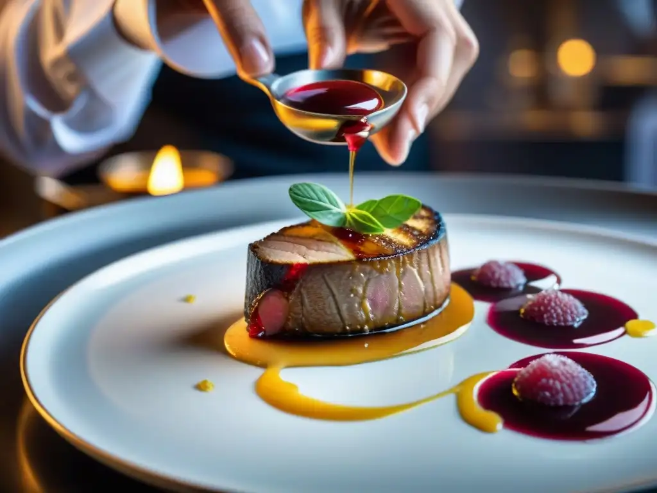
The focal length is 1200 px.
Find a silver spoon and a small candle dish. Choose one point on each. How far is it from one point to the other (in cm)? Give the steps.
Silver spoon: at (330, 122), depth ≈ 44.7 cm
Small candle dish: at (174, 168), depth ≈ 60.1 cm
Offset in the image plane ≈ 7.9 cm
Depth offset = 60.1 - 44.7 = 15.4 cm
Distance = √(offset in the image plane² + depth offset²) = √(7.9² + 15.4²) = 17.3 cm
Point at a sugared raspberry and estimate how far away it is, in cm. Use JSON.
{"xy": [554, 382], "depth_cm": 38.5}
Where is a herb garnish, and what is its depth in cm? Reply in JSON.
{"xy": [353, 215], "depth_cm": 45.8}
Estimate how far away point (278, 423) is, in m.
0.383
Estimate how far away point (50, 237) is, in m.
0.520
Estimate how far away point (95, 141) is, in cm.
67.9
